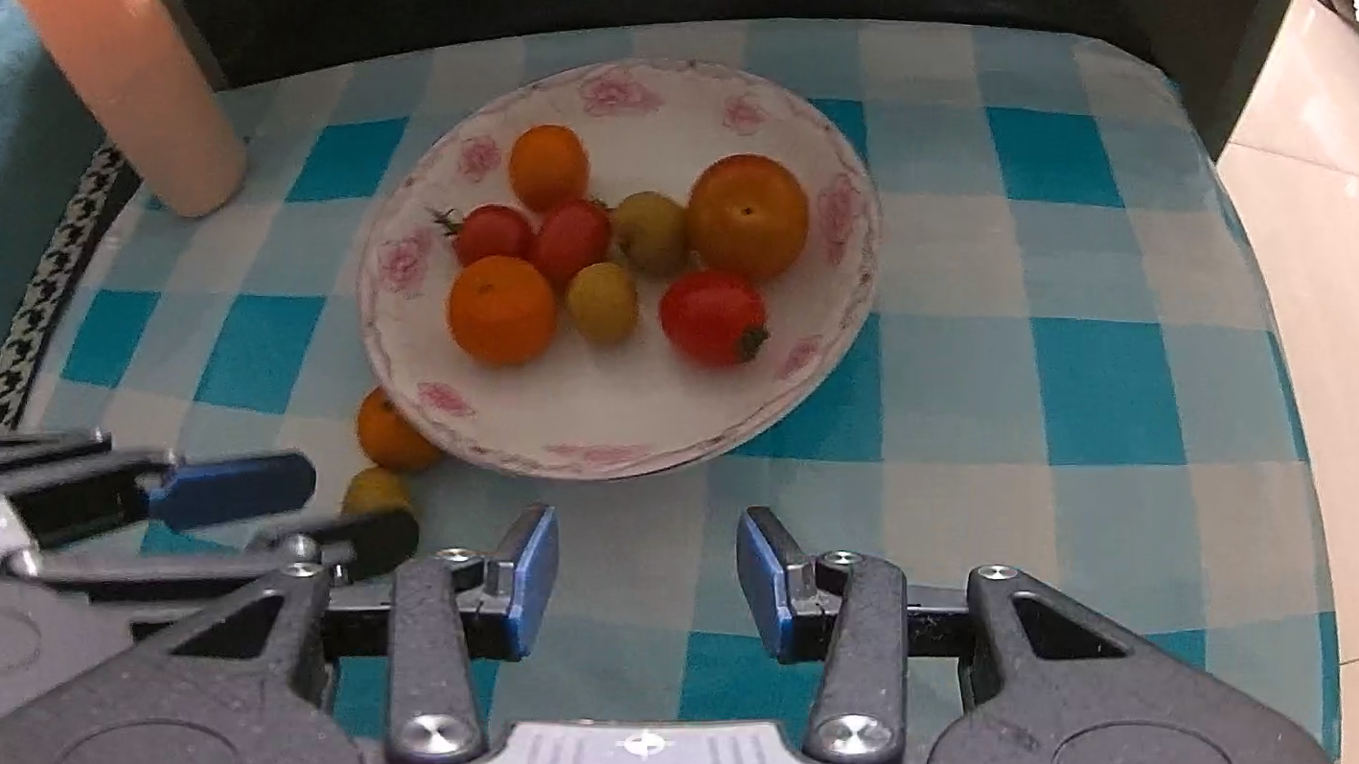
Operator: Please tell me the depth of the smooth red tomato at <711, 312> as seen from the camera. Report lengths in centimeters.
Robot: 21.6 cm
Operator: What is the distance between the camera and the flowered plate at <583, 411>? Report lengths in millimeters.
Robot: 233 mm
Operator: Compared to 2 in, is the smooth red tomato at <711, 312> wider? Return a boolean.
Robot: false
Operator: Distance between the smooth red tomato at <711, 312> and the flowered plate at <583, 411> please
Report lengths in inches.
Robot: 2.1 in
